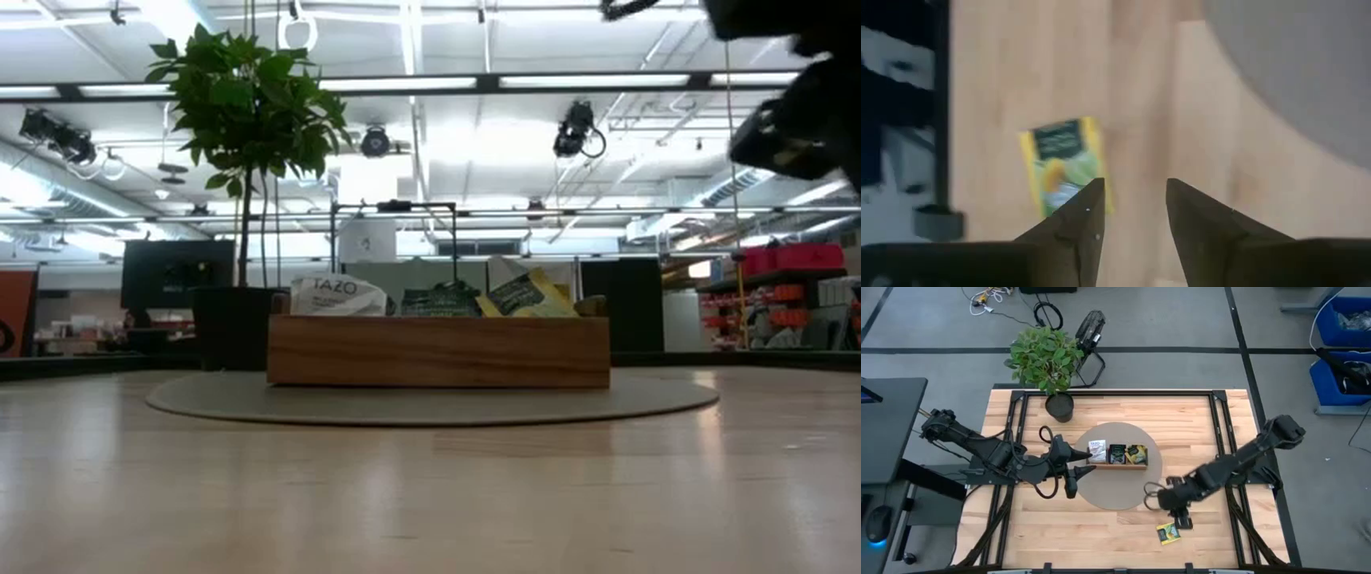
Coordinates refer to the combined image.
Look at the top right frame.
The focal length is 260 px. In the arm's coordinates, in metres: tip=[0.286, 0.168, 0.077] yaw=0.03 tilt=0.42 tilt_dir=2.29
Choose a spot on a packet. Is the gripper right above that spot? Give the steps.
Packet: pixel (1063, 162)
Spot straight below the gripper: (1160, 166)
Error right in the picture ≈ -0.077 m
Error up in the picture ≈ 0.000 m
Picture right, in the arm's axes = (cos(yaw), sin(yaw)) = (cos(0.03), sin(0.03)) = (1.000, 0.030)
Picture up, in the arm's axes = (-sin(yaw), cos(yaw)) = (-0.030, 1.000)
Move = error right × picture right + error up × picture up = -0.077 × (1.000, 0.030) + 0.000 × (-0.030, 1.000) = (-0.077, -0.002) m
New position = tip + move = (0.286, 0.168) + (-0.077, -0.002) = (0.209, 0.166) m
Distance to move = √((-0.077)² + (-0.002)²) = 0.077 m
Lined up (within 0.02 m)? 0.077 ≥ 0.02, so no
